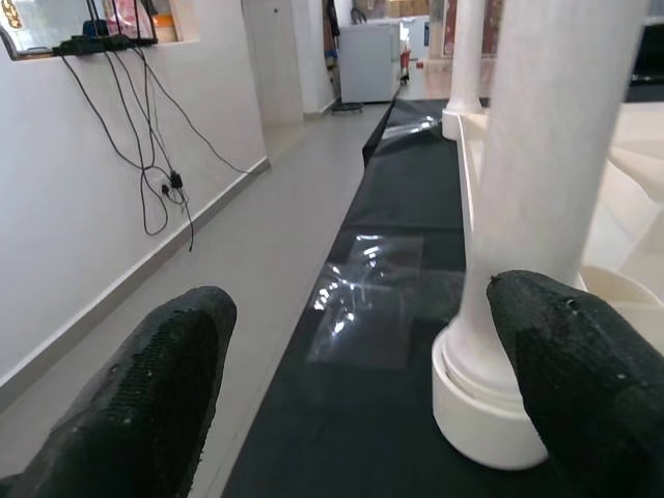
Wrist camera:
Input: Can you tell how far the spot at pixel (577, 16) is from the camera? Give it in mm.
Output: 109 mm.
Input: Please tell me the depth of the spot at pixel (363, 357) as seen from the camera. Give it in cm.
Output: 24.1 cm.
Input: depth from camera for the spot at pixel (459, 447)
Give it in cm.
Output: 18.2 cm.
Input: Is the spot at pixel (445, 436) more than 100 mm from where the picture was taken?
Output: Yes.
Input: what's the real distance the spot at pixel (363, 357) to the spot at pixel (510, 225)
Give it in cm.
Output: 13.2 cm.
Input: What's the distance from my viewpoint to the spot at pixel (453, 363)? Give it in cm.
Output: 18.2 cm.
